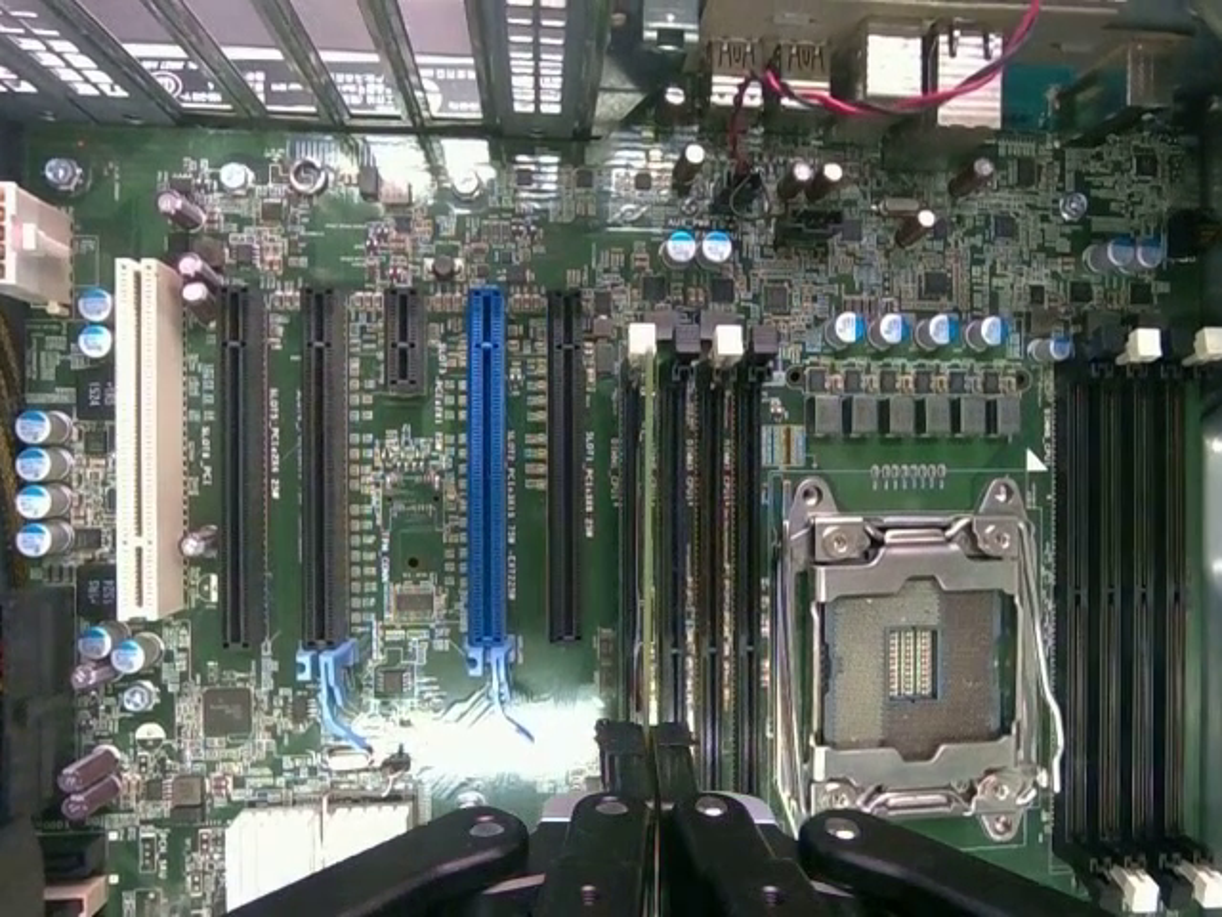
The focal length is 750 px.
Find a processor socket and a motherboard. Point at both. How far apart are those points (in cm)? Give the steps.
Processor socket: at (913, 702), depth ≈ 20.8 cm
Motherboard: at (426, 469), depth ≈ 19.8 cm
Difference in the image plane ≈ 14.7 cm
Depth difference = 20.8 − 19.8 = 1.0 cm
Total distance = √(difference in the image plane² + depth difference²) = √(14.7² + 1.0²) = 14.7 cm
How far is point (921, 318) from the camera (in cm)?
21.1
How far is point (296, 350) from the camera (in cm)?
19.5
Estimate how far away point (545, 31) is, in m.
0.151
